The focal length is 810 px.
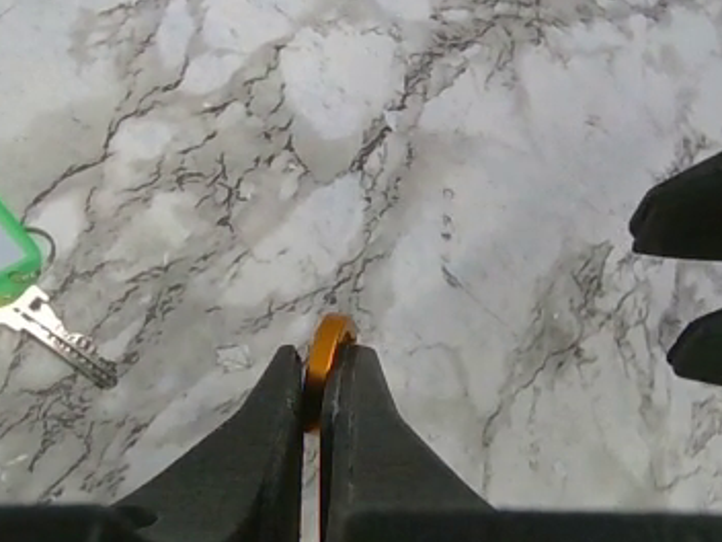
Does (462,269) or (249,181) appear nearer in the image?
(249,181)

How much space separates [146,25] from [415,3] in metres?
0.133

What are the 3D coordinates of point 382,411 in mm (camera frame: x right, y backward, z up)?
(3, -108, -19)

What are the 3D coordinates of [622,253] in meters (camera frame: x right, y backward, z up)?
(0.123, -0.379, 0.008)

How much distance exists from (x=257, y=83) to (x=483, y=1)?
149 mm

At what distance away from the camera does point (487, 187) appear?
0.334 metres

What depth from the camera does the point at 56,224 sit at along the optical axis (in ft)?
0.722

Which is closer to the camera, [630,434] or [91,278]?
[91,278]

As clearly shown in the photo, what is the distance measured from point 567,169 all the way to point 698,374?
24.6 centimetres

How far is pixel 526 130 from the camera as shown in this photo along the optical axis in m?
0.365

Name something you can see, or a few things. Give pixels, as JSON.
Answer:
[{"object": "orange keyring", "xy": [331, 343]}]

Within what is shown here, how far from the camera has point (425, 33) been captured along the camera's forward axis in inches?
13.53

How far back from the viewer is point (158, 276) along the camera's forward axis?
0.766 feet

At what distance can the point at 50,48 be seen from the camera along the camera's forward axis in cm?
23.6

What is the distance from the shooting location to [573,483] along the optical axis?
0.309m

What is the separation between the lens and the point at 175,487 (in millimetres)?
83

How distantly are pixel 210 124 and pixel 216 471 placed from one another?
190mm

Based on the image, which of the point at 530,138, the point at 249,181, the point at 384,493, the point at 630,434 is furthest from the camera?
the point at 530,138
